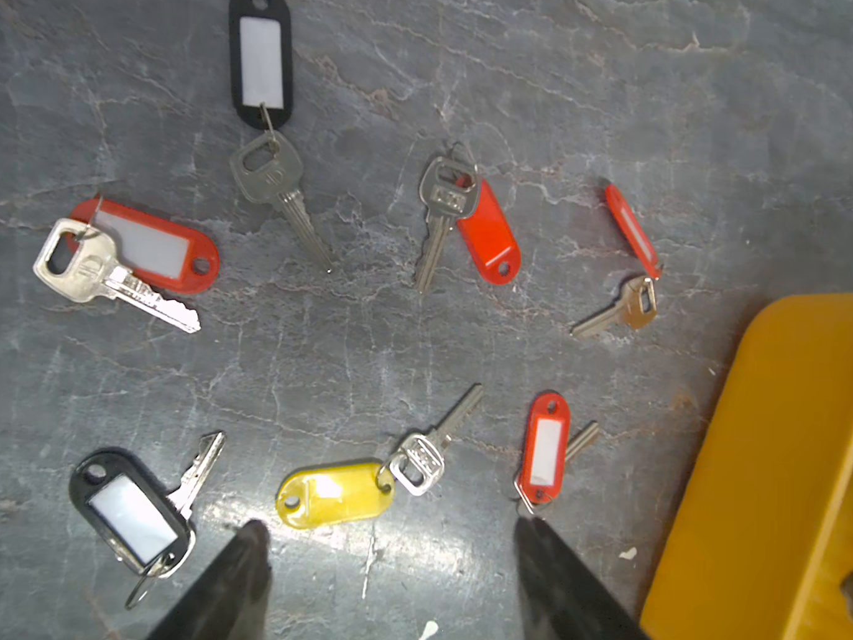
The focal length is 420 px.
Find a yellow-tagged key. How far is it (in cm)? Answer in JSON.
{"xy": [348, 492], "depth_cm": 17.4}
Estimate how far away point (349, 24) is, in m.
0.165
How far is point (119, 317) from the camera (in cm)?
14.8
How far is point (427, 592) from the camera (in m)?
0.190
